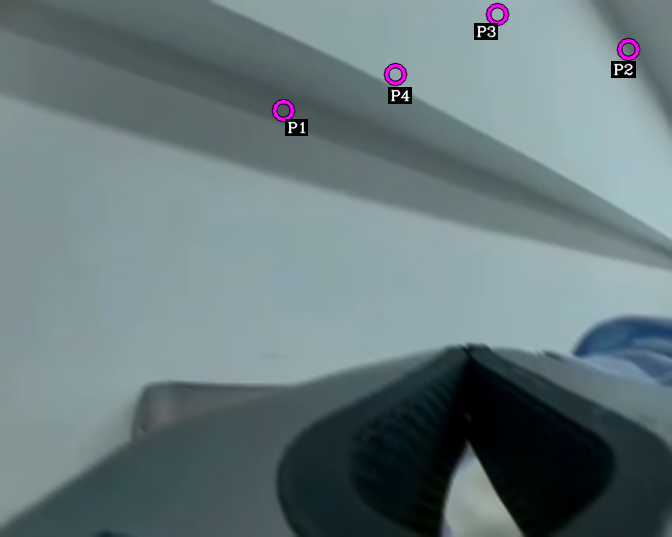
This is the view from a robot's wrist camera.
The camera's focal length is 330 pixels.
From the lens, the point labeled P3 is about 61 cm away.
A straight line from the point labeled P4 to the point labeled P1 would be 21 cm long.
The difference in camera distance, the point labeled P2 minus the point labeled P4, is 84 cm.
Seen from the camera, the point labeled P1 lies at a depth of 56 cm.
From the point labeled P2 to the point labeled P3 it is 185 cm.
